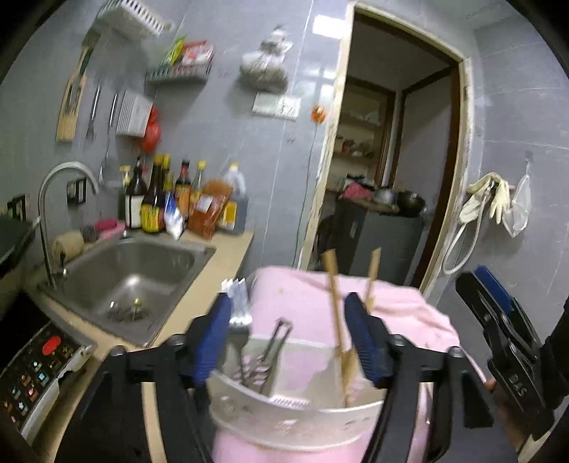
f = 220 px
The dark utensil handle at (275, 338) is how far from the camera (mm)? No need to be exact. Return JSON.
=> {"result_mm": 198}
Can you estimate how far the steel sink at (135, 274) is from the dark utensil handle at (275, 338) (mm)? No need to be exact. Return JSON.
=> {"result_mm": 634}
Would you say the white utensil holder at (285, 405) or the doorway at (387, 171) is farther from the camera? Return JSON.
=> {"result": "doorway"}
